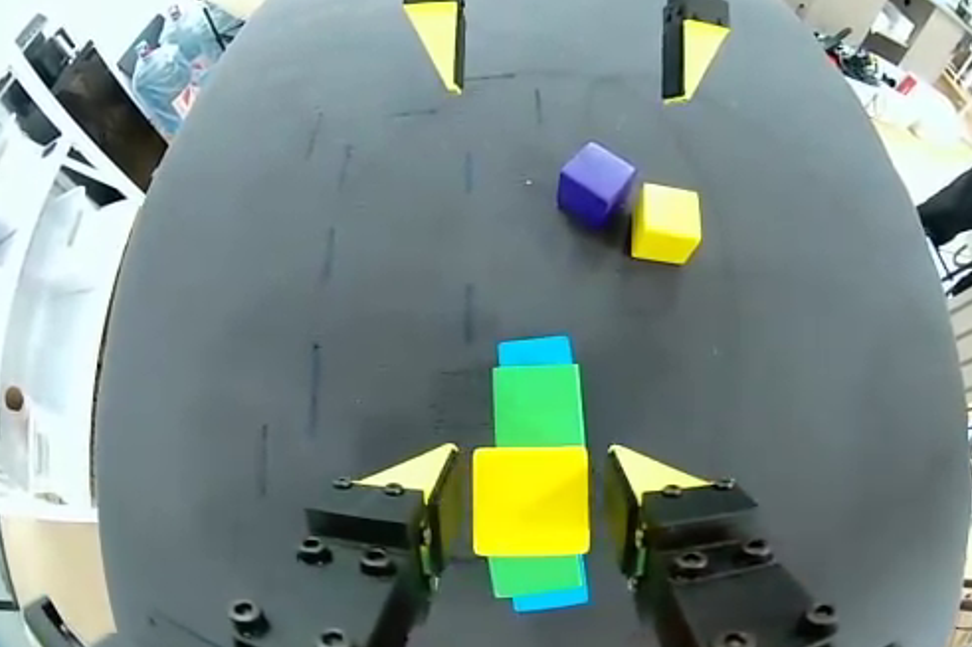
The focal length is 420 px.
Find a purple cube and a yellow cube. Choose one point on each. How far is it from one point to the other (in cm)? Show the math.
Purple cube: pixel (594, 184), depth ≈ 20.7 cm
Yellow cube: pixel (668, 214), depth ≈ 20.0 cm
Difference across the image ≈ 4.0 cm
Depth difference = 20.7 - 20.0 = 0.7 cm
Distance = sqrt(difference across the image^2 + depth difference^2) = sqrt(4.0^2 + 0.7^2) = 4.1 cm
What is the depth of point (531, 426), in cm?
13.5
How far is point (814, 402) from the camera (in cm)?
19.4
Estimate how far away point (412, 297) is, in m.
0.214
